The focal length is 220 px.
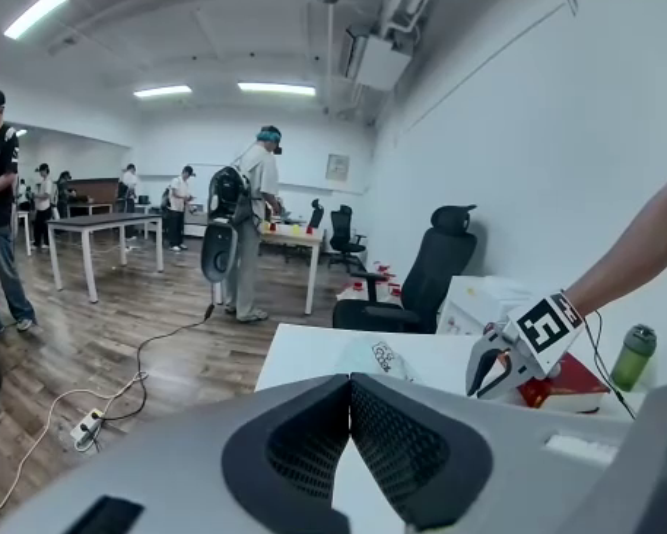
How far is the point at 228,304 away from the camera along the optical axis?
6.379 feet

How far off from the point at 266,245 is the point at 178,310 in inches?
122.68

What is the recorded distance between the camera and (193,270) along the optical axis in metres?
2.891

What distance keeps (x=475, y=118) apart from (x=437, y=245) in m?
0.910

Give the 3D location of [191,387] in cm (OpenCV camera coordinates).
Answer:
(-82.6, 69.3, 108.8)

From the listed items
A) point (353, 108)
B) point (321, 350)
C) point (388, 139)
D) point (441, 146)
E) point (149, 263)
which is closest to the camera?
point (321, 350)

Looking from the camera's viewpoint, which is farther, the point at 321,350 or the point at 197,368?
the point at 197,368

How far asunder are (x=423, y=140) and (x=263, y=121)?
388.9cm

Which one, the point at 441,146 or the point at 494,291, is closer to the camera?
the point at 494,291

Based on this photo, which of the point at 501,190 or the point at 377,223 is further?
the point at 377,223

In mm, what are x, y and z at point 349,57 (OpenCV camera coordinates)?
(148, -2565, 2089)

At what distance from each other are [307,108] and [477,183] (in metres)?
4.548

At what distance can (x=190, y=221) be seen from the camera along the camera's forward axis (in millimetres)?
4707

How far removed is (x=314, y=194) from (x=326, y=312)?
3.348m

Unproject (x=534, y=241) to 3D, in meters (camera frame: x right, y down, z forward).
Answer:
(0.832, -0.104, 0.709)

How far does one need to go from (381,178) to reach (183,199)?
11.954 feet

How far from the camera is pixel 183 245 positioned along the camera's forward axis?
392.1 cm

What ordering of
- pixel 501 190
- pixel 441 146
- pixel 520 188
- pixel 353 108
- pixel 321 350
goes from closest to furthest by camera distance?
pixel 321 350 < pixel 520 188 < pixel 501 190 < pixel 441 146 < pixel 353 108

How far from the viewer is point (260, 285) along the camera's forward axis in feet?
9.138

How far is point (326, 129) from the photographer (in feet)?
14.464

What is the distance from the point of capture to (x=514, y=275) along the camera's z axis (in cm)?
80.9

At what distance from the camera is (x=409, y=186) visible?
7.414 feet

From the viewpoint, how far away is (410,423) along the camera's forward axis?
0.068 m
